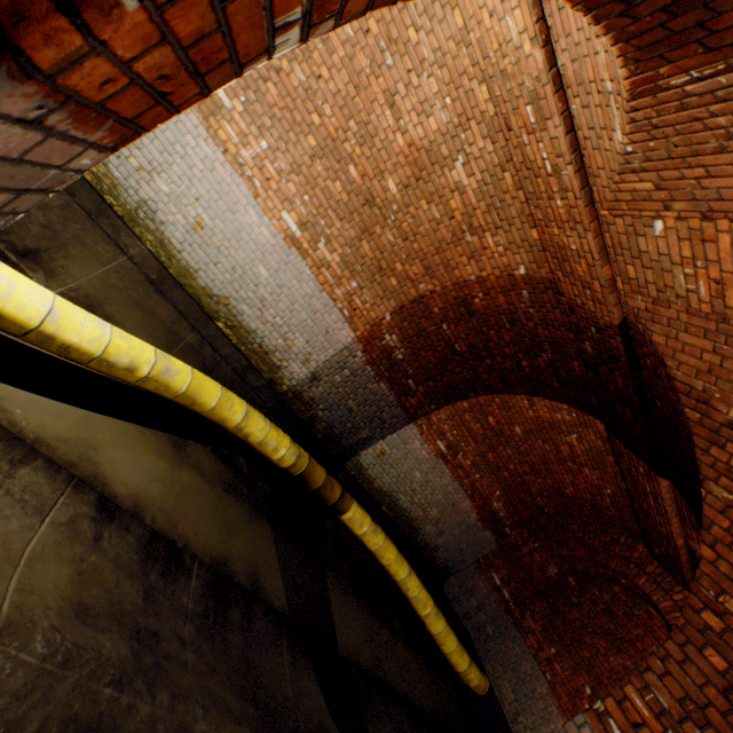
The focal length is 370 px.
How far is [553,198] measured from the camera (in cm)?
350

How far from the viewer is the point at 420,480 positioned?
7.74 metres

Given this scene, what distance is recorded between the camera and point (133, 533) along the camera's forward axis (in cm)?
290

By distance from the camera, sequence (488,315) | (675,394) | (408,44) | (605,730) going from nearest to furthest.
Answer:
1. (605,730)
2. (675,394)
3. (408,44)
4. (488,315)

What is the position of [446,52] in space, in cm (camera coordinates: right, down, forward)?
(78, -310, 361)

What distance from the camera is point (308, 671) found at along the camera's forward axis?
3705 millimetres

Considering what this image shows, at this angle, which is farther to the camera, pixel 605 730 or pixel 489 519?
pixel 489 519

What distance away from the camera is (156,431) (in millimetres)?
4066

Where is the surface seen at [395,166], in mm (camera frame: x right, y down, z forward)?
(379, -2592, 4754)

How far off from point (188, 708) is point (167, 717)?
0.15 metres

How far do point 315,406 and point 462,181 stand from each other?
163 inches

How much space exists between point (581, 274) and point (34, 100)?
4306mm

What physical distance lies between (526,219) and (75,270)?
17.1 ft

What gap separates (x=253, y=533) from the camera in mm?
4539

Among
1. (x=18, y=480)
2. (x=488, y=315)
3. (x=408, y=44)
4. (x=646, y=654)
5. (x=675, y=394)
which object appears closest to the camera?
(x=18, y=480)

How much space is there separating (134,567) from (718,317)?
15.7ft

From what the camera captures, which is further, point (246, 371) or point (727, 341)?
point (246, 371)

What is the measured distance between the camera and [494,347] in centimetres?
607

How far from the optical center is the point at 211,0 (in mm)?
573

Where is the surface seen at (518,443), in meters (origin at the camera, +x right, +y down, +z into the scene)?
(3.06, 1.56, 7.39)

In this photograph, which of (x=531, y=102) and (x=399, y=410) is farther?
(x=399, y=410)

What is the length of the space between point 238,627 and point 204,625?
45 cm

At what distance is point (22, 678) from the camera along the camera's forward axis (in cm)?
159
